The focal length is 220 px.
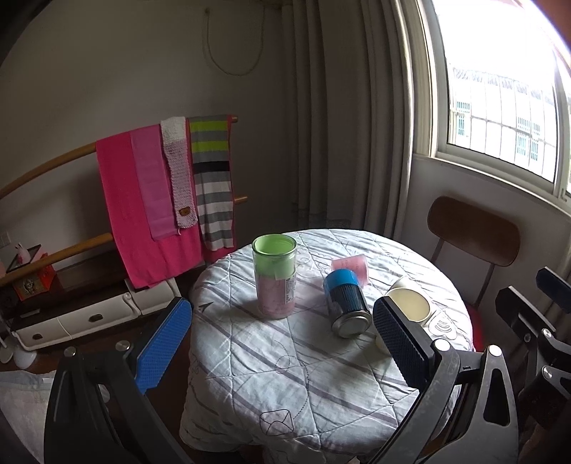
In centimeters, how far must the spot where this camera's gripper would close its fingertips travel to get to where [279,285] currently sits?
19.4

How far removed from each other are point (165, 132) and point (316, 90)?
81.9 centimetres

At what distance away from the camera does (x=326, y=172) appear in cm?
122.3

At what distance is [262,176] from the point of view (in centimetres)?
151.8

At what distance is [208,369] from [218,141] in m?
1.027

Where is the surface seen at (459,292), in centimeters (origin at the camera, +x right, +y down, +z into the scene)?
(80.0, 25.3, 71.3)

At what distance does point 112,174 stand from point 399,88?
1.303 meters

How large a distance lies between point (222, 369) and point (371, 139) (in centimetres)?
101.4

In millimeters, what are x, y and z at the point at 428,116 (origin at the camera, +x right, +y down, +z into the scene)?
(645, -521, 688)

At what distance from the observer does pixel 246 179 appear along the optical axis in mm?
1468

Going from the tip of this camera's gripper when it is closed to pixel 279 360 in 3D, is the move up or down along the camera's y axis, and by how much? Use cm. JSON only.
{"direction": "down", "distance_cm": 14.2}

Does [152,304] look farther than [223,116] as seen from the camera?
Yes

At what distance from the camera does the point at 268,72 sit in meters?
1.250

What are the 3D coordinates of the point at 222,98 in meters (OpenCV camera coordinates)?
(-0.375, -0.877, 1.172)

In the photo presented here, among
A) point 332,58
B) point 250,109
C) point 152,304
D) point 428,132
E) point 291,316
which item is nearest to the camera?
point 291,316

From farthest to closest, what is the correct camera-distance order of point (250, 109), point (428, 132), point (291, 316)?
point (250, 109) > point (428, 132) > point (291, 316)

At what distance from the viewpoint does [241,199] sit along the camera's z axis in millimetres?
1177

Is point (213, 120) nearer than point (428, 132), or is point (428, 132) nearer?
point (428, 132)

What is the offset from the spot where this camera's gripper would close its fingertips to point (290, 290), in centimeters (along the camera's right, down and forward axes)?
(1.6, 5.0, 20.3)

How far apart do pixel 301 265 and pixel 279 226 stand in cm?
125.4

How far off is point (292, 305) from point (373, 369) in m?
0.170

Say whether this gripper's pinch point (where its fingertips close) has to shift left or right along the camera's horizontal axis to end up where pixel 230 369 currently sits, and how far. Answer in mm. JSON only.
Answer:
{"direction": "left", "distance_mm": 70}

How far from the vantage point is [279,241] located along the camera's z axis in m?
0.345

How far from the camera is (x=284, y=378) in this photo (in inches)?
9.79

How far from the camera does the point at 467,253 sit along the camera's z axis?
667 mm

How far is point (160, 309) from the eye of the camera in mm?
1115
